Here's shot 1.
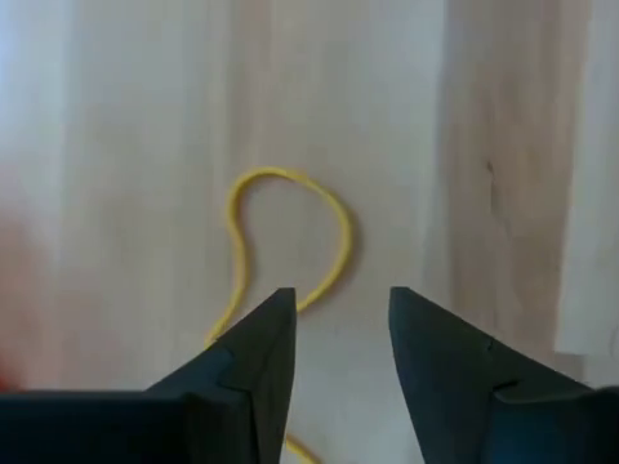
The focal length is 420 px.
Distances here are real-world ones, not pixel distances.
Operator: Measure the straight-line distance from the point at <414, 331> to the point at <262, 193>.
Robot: Approx. 7.9 cm.
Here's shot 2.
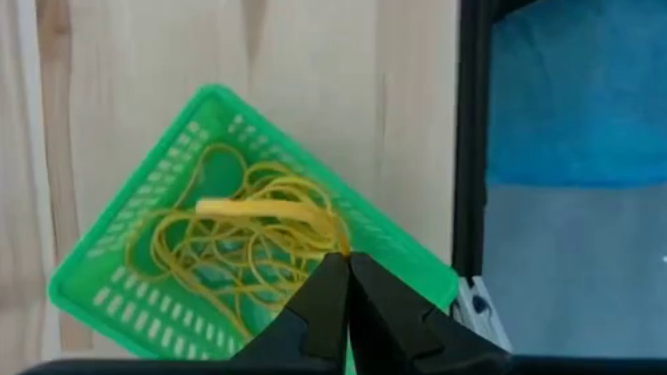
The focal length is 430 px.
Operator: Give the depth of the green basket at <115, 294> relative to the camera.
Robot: Approx. 19.5 cm.
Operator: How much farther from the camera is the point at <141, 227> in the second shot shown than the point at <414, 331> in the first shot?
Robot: 12.7 cm.
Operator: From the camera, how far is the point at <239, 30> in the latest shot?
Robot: Approx. 22.9 cm.
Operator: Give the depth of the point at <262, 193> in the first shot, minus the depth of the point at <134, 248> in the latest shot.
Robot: -7.3 cm.
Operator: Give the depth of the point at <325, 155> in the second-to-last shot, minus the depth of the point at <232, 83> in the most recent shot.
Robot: -8.8 cm.
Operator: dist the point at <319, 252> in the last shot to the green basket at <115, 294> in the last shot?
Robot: Approx. 10.4 cm.
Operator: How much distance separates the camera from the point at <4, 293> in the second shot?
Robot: Approx. 21.1 cm.
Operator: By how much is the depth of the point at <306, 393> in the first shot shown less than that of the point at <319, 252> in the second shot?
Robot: 8.7 cm.
